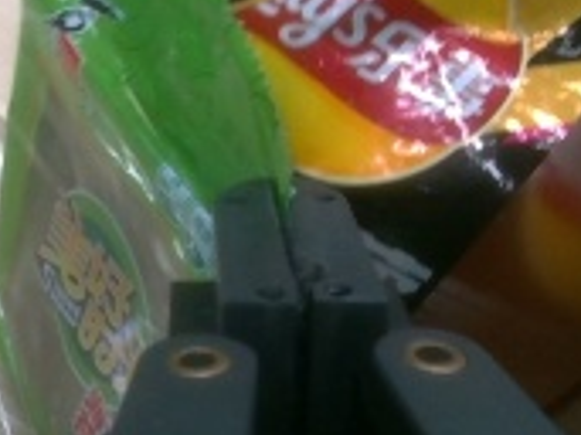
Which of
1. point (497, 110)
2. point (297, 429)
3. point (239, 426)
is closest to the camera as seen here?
point (239, 426)

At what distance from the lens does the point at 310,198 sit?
100 mm

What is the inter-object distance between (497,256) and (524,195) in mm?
13

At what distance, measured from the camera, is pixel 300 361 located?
7.9 centimetres

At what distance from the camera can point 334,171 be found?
0.141m

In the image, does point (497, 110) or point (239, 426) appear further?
point (497, 110)

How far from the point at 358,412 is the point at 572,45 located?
90 mm

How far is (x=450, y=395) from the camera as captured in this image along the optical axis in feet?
0.217

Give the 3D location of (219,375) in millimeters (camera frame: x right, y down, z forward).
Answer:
(-7, 14, 67)

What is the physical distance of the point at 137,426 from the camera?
60 mm

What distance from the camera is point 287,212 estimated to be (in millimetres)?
97

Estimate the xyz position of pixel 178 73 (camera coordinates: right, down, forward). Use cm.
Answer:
(-1.8, -2.3, 11.6)

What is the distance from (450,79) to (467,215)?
25mm

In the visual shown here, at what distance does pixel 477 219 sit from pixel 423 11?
0.039 m

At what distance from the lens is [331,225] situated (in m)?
0.094

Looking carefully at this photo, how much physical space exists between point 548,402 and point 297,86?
0.290 ft

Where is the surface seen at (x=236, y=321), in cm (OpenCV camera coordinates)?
(-0.6, 1.1, 7.6)

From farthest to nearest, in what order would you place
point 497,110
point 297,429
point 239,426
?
1. point 497,110
2. point 297,429
3. point 239,426

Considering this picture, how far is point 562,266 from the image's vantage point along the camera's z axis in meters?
0.074

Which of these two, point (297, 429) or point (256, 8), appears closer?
point (297, 429)

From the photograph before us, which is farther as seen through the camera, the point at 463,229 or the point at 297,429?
the point at 463,229

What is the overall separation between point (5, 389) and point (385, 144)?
163mm

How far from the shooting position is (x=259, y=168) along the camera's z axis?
10.7 centimetres
